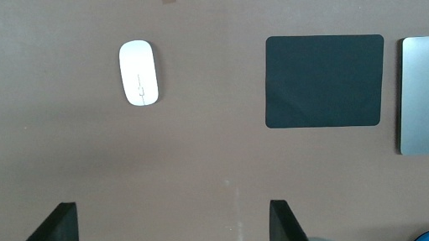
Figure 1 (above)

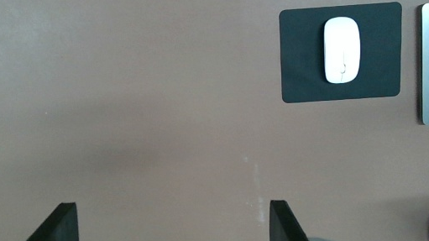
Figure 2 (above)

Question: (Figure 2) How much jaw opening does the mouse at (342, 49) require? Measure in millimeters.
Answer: around 58 mm

